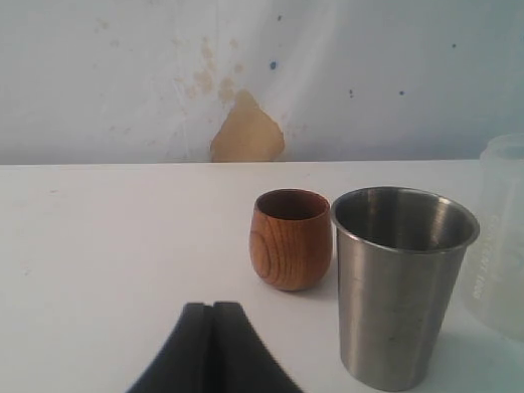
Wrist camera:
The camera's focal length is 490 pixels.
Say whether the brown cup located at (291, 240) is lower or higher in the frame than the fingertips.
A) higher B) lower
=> A)
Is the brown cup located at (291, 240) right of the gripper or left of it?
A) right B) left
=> A)
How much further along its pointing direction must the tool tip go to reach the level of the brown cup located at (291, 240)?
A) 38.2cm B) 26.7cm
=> B)
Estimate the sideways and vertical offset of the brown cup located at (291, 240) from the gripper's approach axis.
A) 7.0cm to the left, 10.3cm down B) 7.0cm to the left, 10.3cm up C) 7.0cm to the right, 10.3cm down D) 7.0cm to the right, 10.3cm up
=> C)
